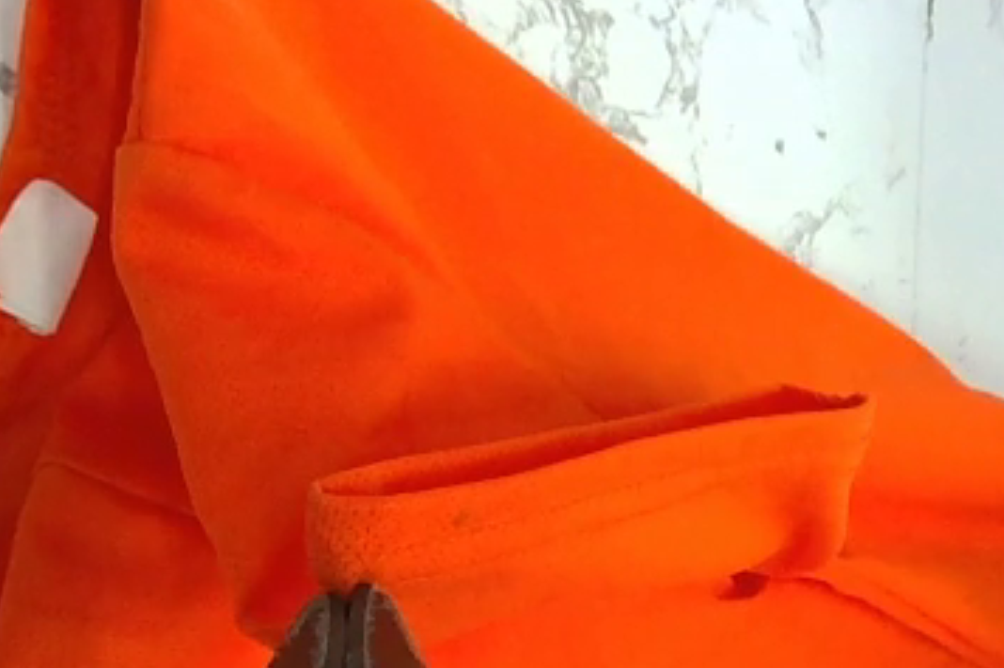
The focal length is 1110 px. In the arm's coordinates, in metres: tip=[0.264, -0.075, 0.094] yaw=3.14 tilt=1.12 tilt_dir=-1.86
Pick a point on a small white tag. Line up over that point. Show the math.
Small white tag: at (38, 249)
Spot straight below the gripper: (158, 636)
Offset right in the picture ≈ -0.026 m
Offset up in the picture ≈ 0.073 m
Picture right, in the arm's axes = (cos(yaw), sin(yaw)) = (cos(3.14), sin(3.14)) = (-1.000, 0.002)
Picture up, in the arm's axes = (-sin(yaw), cos(yaw)) = (-0.002, -1.000)
Move = offset right × picture right + offset up × picture up = -0.026 × (-1.000, 0.002) + 0.073 × (-0.002, -1.000) = (0.026, -0.073) m
Target = tip + move = (0.264, -0.075) + (0.026, -0.073) = (0.290, -0.148) m
Distance to move = √(0.026² + (-0.073)²) = 0.077 m
Lined up before the move (within 0.02 m)? 0.077 ≥ 0.02, so no
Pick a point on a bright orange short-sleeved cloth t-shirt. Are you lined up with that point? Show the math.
Bright orange short-sleeved cloth t-shirt: at (351, 319)
Spot straight below the gripper: (158, 636)
Offset right in the picture ≈ 0.034 m
Offset up in the picture ≈ 0.064 m
Picture right, in the arm's axes = (cos(yaw), sin(yaw)) = (cos(3.14), sin(3.14)) = (-1.000, 0.002)
Picture up, in the arm's axes = (-sin(yaw), cos(yaw)) = (-0.002, -1.000)
Move = offset right × picture right + offset up × picture up = 0.034 × (-1.000, 0.002) + 0.064 × (-0.002, -1.000) = (-0.034, -0.064) m
Target = tip + move = (0.264, -0.075) + (-0.034, -0.064) = (0.230, -0.139) m
Distance to move = √((-0.034)² + (-0.064)²) = 0.072 m
Lined up (within 0.02 m)? 0.072 ≥ 0.02, so no
